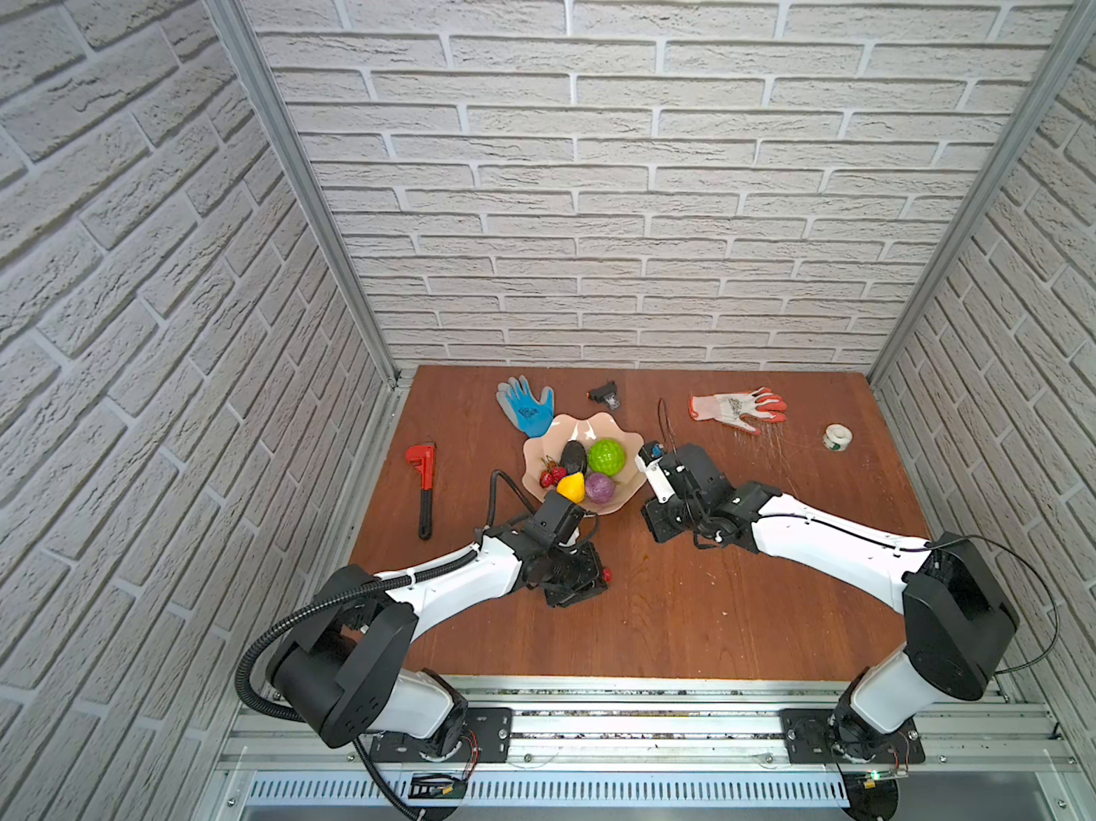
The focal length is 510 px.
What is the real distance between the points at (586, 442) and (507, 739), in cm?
54.8
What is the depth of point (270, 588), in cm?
83.5
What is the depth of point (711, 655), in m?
0.84
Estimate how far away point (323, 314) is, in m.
0.99
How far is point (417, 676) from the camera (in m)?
0.59
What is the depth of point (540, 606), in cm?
87.8
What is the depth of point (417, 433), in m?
1.13
